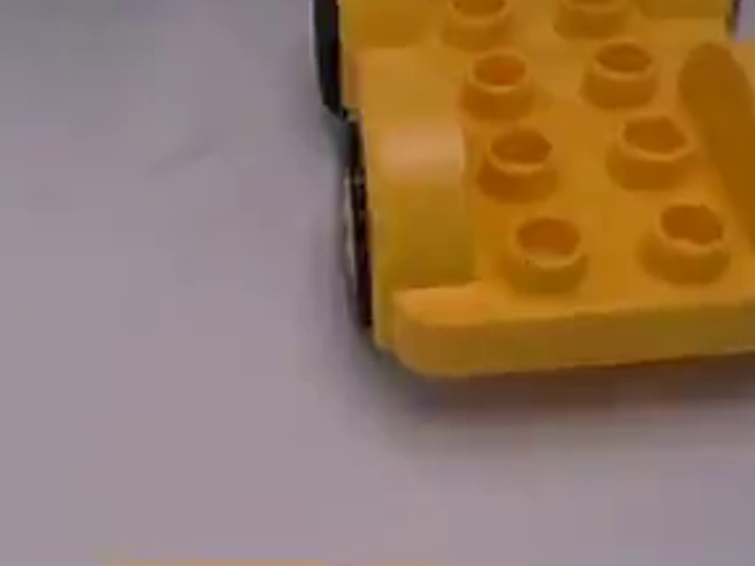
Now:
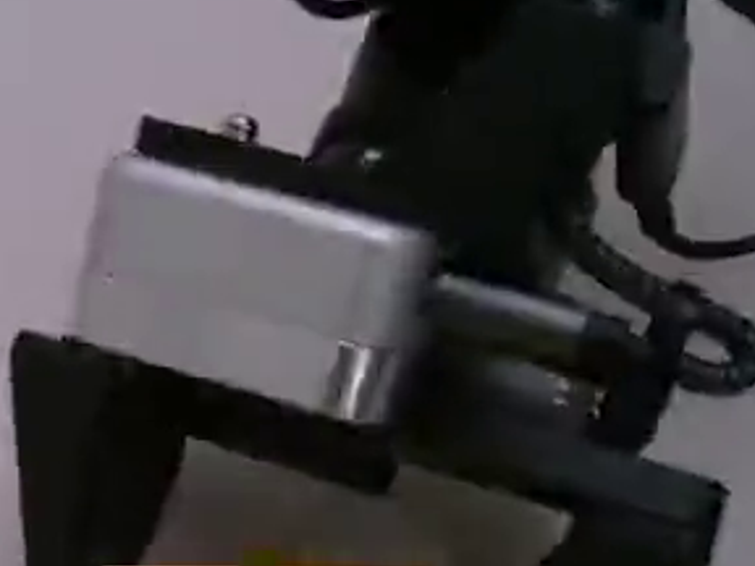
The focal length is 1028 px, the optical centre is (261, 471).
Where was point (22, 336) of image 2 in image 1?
moved
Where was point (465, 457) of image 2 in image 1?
moved
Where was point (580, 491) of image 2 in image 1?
moved
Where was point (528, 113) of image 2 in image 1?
out of view
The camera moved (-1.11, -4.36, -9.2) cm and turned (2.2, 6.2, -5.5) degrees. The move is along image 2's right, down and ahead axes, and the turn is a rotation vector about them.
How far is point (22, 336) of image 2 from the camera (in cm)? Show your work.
Same point in image 1: it moved, so can't triangulate
Depth ≈ 18.9 cm
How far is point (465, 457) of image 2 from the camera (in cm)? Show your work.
Same point in image 1: it moved, so can't triangulate
Depth ≈ 17.5 cm
